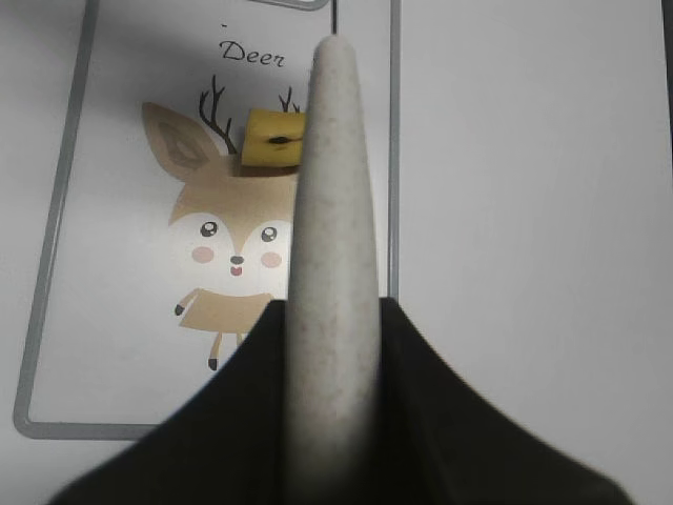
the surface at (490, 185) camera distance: 0.38 metres.
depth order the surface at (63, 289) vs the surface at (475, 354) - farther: The surface at (475, 354).
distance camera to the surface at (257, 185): 0.34 metres.
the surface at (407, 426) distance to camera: 0.07 metres.
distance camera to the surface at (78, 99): 0.34 metres.
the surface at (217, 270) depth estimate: 0.33 metres.
